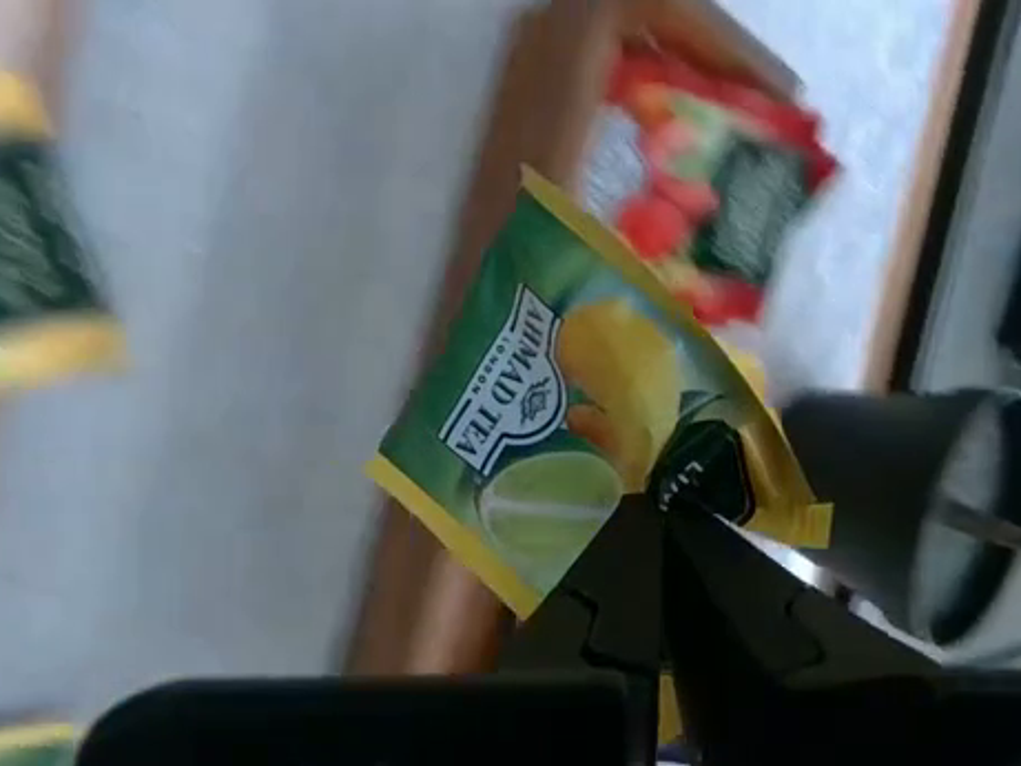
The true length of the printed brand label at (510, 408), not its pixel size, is 1.1 inches.
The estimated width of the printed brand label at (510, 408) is 0.6 inches.
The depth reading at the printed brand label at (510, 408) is 4.3 inches.
